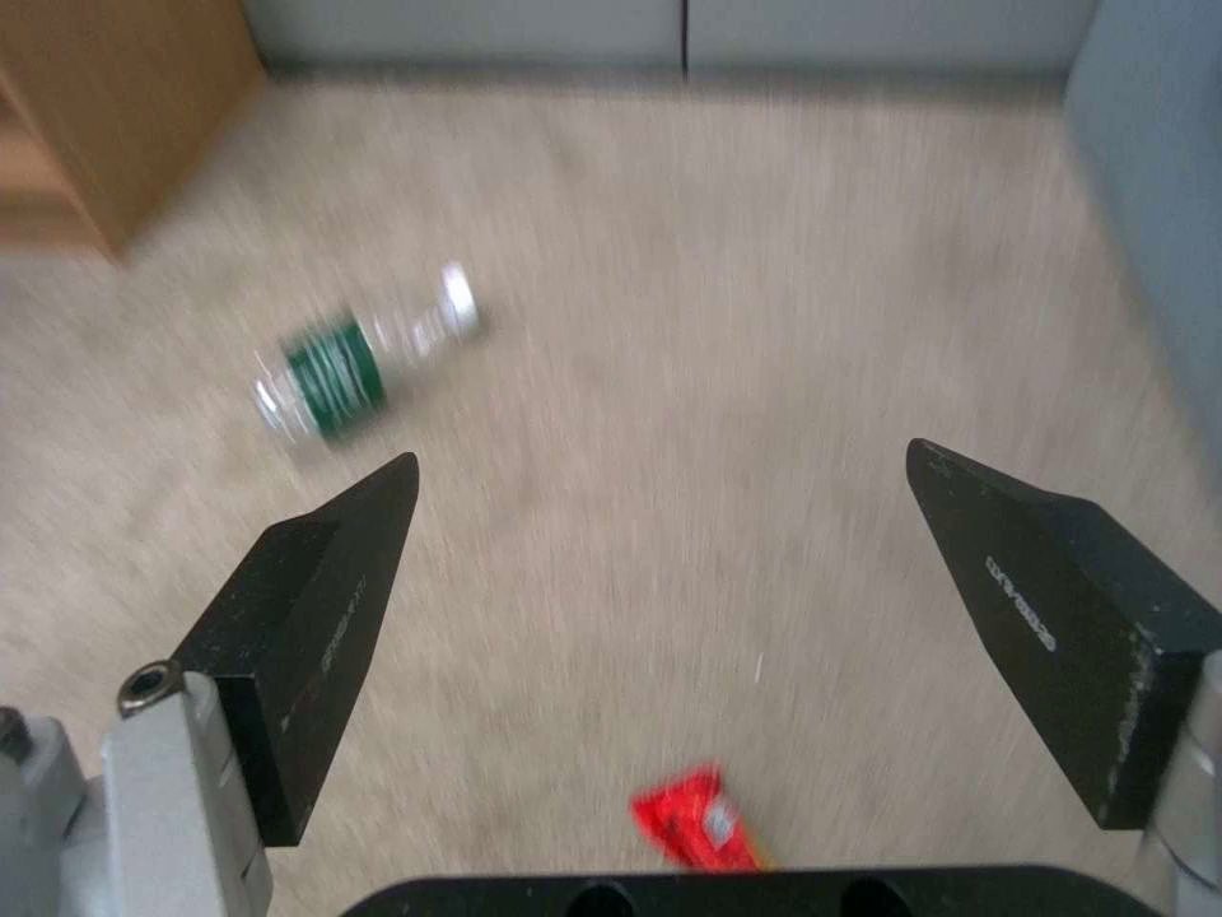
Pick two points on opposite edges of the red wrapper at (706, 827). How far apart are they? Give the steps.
Real size ≈ 4.5 cm
Edges: (660, 849), (738, 812)
Size in the image = √((738 − 660)² + (849 − 812)²) = 86 px
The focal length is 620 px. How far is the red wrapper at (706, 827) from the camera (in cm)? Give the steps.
Depth = focal length × real size / size in the image = 620 × 4.5 / 86 = 32.4 cm
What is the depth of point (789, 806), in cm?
33.4
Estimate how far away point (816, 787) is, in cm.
33.7
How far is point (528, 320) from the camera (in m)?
0.54
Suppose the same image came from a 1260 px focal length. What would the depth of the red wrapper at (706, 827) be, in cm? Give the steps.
Depth = focal length × real size / size in the image = 1260 × 4.5 / 86 = 65.9 cm
